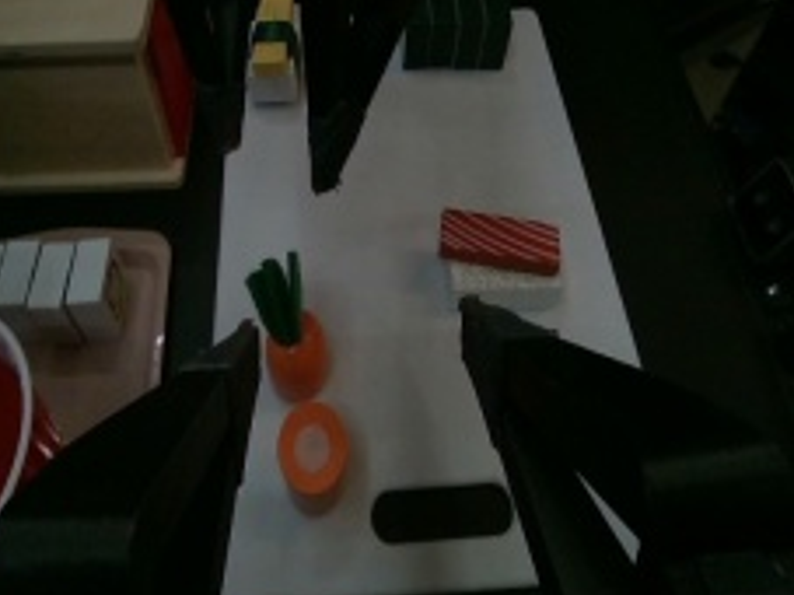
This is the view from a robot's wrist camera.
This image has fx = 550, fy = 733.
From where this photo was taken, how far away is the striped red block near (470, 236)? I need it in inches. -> 13.7 in
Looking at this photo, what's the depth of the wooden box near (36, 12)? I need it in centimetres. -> 33.7 cm
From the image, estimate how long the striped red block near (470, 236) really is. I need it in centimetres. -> 7.1 cm
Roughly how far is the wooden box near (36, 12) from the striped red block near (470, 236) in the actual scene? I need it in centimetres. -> 29.0 cm
